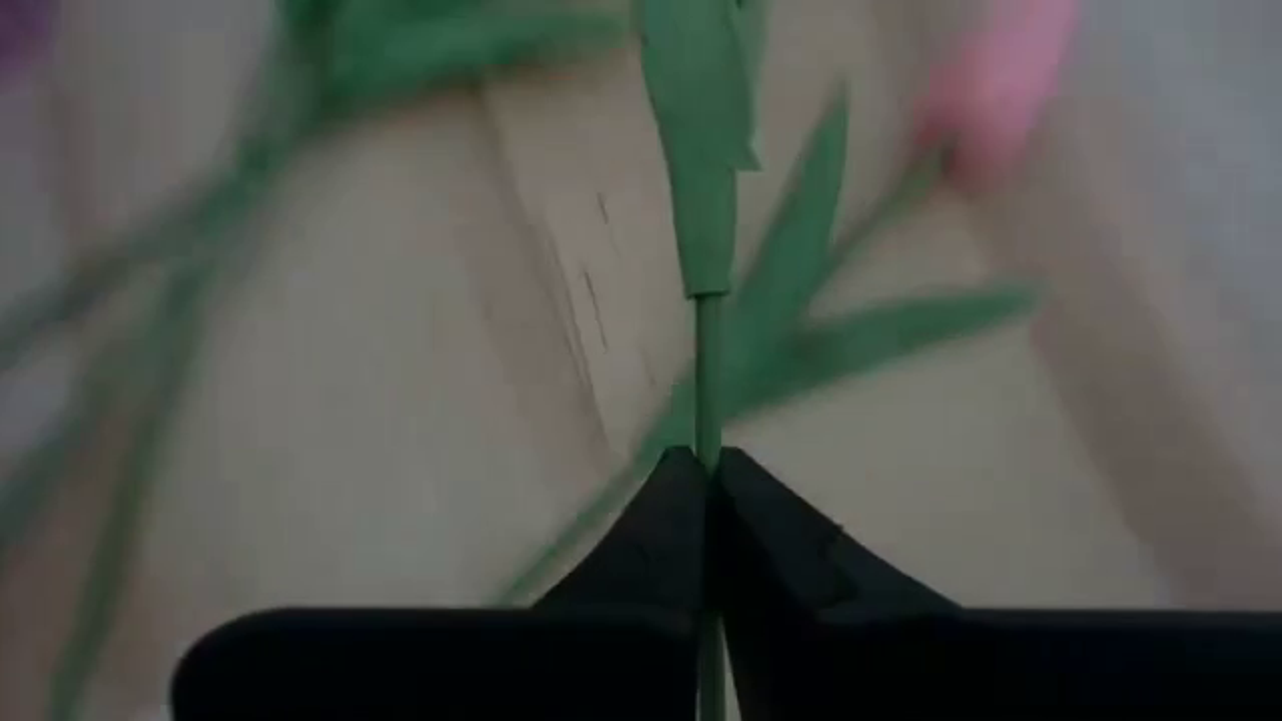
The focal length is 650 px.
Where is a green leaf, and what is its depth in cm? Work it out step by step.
Location: (862, 341)
Opposite edges: (865, 310), (884, 362)
Size in pixels = √((884 − 865)² + (362 − 310)²) = 55 px
Actual size ≈ 1.4 cm
Distance from the camera = focal length × actual size / size in pixels = 650 × 1.4 / 55 = 16.5 cm
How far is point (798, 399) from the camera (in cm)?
16.5
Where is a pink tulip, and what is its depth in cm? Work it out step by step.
Location: (990, 89)
Opposite edges: (953, 58), (1042, 106)
Size in pixels = √((1042 − 953)² + (106 − 58)²) = 101 px
Actual size ≈ 2.8 cm
Distance from the camera = focal length × actual size / size in pixels = 650 × 2.8 / 101 = 18.0 cm
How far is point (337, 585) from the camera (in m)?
0.163
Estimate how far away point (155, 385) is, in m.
0.180
